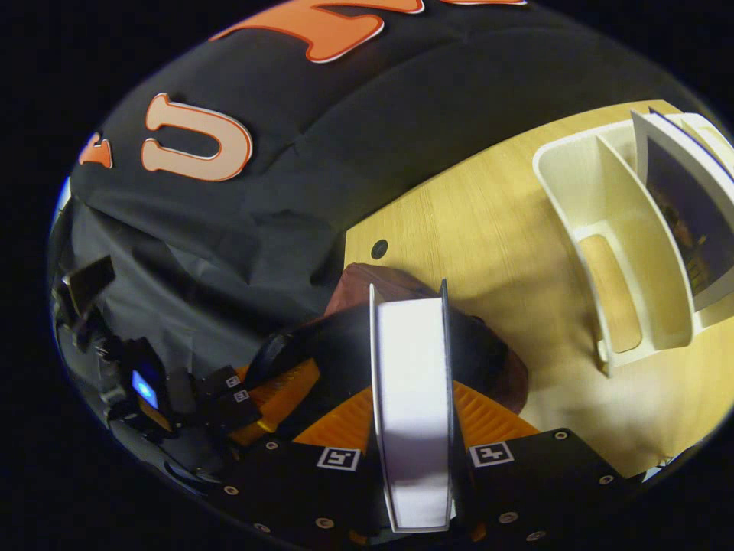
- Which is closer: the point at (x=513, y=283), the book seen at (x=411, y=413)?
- The book seen at (x=411, y=413) sits closer.
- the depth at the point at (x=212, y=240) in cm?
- It's 54.9 cm away.
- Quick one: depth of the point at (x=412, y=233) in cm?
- 52.6 cm or so.
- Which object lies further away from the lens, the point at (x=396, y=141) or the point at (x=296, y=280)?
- the point at (x=296, y=280)
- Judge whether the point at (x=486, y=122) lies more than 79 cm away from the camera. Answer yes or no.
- no
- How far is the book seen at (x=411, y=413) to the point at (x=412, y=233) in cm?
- It comes to 47.0 cm.
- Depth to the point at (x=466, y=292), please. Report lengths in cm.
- The point at (x=466, y=292) sits about 38.4 cm away.
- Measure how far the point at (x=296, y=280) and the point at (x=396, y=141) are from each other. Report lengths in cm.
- About 54.3 cm apart.
